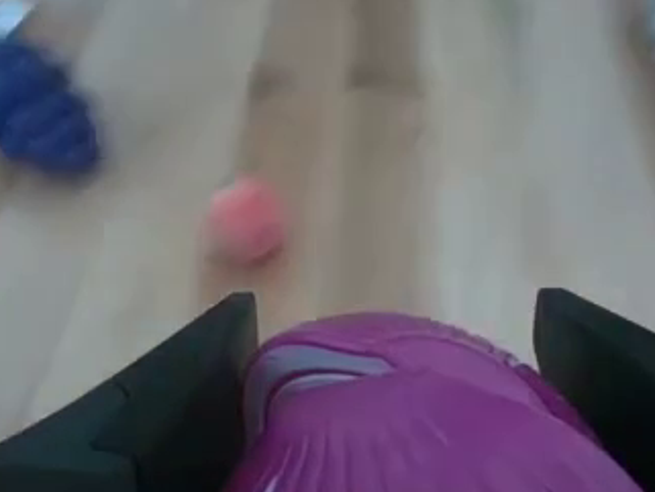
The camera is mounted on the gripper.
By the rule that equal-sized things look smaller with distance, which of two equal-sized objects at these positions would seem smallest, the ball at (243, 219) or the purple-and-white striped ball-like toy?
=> the ball
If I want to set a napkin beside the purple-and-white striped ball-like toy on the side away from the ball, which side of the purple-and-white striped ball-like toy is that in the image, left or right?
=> right
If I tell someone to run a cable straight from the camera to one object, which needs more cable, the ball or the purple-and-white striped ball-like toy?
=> the ball
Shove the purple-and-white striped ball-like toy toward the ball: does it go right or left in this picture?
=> left
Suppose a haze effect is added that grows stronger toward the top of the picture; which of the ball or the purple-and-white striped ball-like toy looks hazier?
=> the ball
